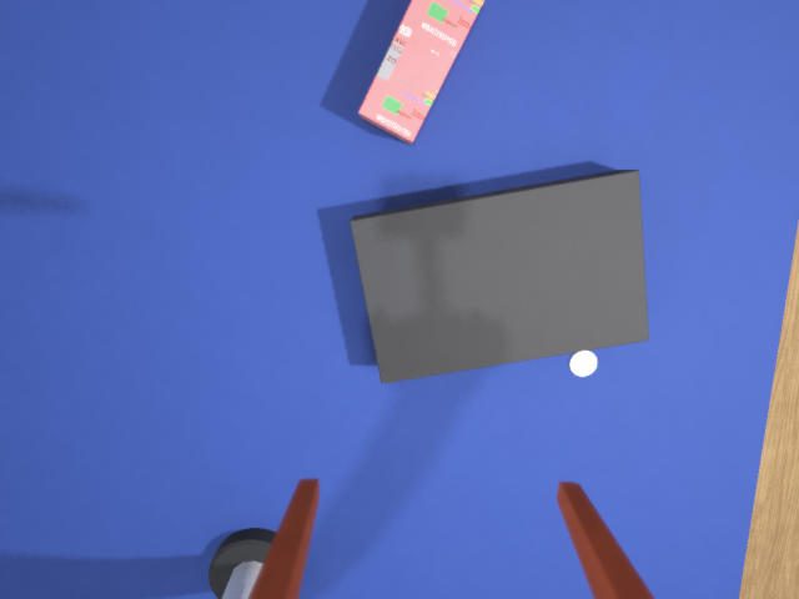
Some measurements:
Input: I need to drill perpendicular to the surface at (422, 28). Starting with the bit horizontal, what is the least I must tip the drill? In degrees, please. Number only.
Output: 90
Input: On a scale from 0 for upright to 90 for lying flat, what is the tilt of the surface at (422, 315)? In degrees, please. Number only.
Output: 90
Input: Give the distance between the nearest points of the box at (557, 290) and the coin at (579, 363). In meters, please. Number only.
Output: 0.016
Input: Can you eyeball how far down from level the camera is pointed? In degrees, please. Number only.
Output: 76
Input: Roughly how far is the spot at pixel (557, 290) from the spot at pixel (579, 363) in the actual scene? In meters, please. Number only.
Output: 0.097
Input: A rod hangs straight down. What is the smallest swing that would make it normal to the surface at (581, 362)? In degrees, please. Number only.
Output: 0
